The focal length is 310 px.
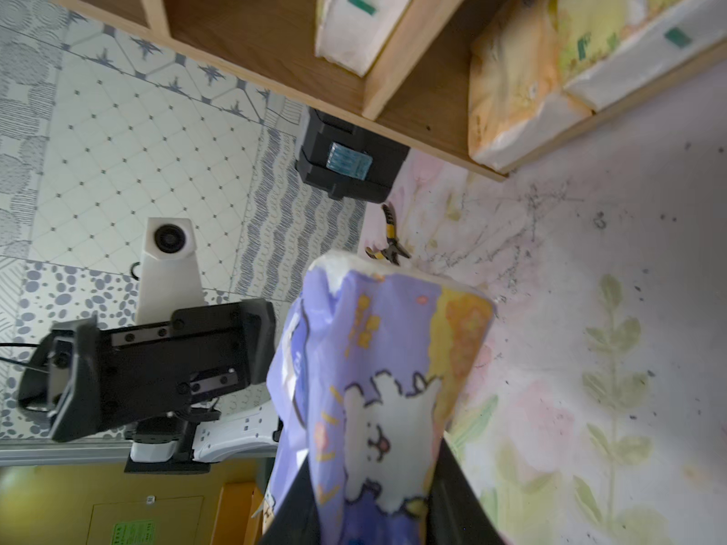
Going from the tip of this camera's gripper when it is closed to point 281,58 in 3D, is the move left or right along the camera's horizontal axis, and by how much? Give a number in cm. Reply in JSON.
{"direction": "left", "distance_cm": 6.7}

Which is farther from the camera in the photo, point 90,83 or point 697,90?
point 90,83

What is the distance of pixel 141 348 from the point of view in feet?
0.753

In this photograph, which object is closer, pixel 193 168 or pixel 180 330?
pixel 180 330

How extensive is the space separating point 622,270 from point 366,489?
9.38 inches

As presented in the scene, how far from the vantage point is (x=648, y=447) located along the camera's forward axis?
0.183m

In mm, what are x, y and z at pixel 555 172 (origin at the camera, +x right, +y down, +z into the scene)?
(176, -85, 271)

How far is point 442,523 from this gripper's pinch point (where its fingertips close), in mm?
36

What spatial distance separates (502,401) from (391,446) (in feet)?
0.874

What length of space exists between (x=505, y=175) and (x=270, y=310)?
0.889 feet

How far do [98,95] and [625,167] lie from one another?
2.627ft

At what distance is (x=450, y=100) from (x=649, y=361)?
258mm

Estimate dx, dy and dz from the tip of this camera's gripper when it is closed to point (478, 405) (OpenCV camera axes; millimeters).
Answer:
(114, 79, 216)

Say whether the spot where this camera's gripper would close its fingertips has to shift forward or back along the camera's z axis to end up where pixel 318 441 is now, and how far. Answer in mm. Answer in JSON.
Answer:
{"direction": "back", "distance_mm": 33}

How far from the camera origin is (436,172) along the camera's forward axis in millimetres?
458

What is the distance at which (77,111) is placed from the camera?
0.565 m

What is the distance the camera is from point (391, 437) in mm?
65

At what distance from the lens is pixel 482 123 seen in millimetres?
276

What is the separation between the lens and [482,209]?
1.154 ft

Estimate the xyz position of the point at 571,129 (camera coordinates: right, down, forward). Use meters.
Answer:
(0.170, -0.109, 0.240)

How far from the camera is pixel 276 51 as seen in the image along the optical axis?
0.234 m

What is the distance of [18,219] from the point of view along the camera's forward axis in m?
0.561

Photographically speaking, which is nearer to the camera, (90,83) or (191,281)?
(191,281)

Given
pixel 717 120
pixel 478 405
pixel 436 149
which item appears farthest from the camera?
pixel 478 405

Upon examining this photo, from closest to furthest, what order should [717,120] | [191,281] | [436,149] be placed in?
[717,120]
[191,281]
[436,149]

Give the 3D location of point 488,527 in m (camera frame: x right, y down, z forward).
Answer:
(0.024, 0.046, 0.059)

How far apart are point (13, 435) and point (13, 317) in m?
0.218
